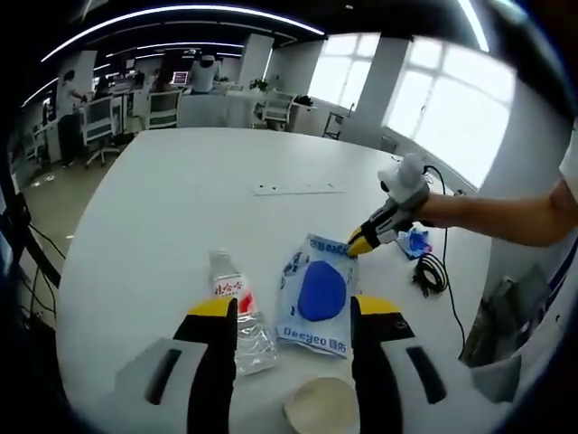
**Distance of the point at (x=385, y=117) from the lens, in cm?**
In camera coordinates, the point at (x=385, y=117) has a depth of 234.7 centimeters.

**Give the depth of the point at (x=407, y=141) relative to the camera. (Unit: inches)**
The distance from the camera to the point at (x=407, y=141) is 83.9 inches.

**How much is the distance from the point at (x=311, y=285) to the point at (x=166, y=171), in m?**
The distance from the point at (x=311, y=285) to the point at (x=166, y=171) is 0.465 meters.

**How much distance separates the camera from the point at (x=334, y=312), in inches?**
The point at (x=334, y=312) has a depth from the camera of 9.8 inches.

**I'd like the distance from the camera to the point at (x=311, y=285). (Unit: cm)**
Seen from the camera, the point at (x=311, y=285) lies at a depth of 27.8 centimeters.

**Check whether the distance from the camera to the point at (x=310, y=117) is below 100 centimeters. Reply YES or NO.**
NO.

